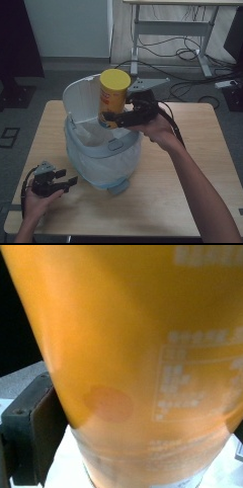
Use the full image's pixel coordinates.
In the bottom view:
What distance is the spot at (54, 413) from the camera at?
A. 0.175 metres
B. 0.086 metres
B.
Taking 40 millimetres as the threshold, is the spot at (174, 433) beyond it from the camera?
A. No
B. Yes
B.
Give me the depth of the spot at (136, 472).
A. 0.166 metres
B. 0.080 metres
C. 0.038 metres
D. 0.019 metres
B.
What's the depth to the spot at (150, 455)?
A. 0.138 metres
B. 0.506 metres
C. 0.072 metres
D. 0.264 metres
C.
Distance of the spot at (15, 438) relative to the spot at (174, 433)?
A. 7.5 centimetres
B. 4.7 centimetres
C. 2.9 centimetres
B.
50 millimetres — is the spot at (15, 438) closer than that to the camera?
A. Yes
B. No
B.
